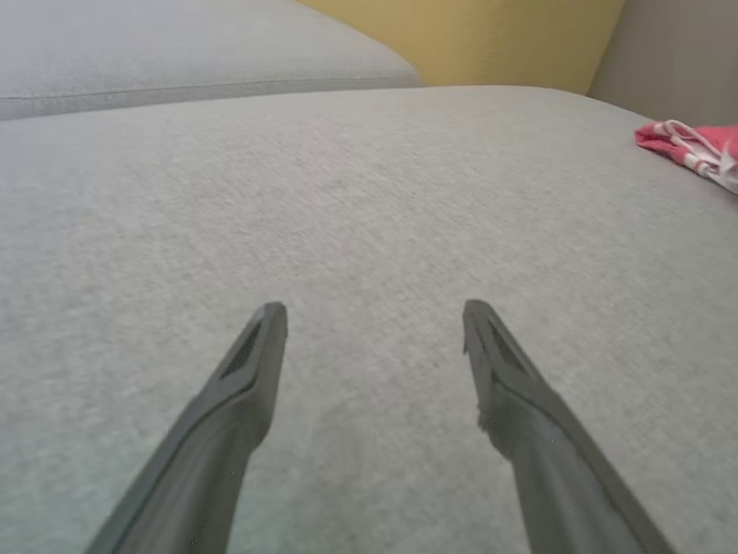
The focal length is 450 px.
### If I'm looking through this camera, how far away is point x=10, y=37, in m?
Roughly 0.448 m from the viewpoint.

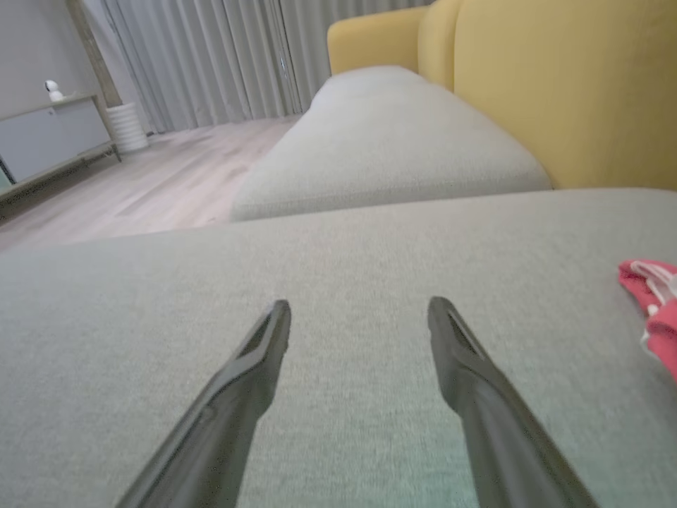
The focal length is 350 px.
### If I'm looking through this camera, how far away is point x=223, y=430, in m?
Roughly 0.066 m from the viewpoint.

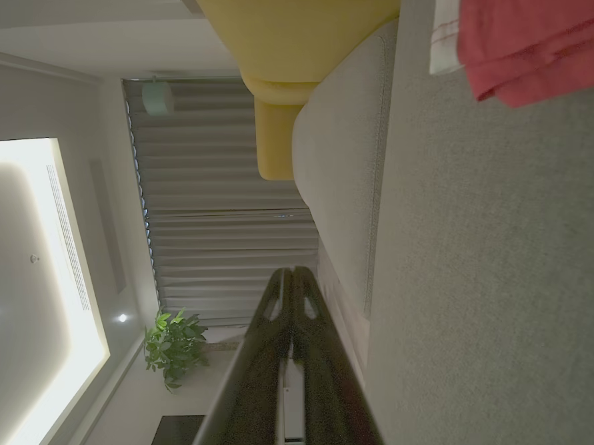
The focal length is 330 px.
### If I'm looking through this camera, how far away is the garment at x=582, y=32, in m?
Roughly 0.091 m from the viewpoint.

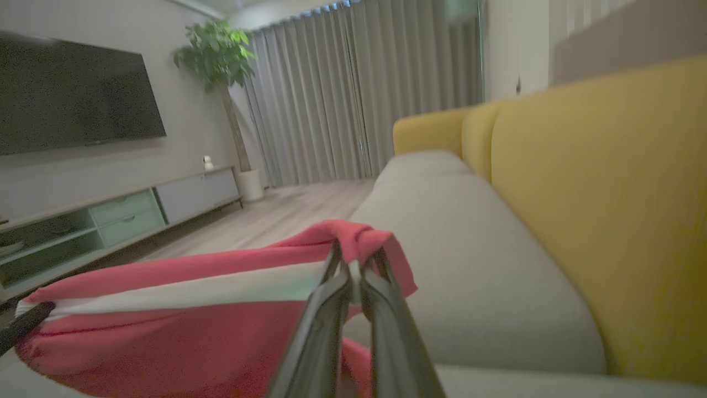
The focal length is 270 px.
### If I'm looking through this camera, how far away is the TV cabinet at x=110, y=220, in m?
Roughly 1.789 m from the viewpoint.

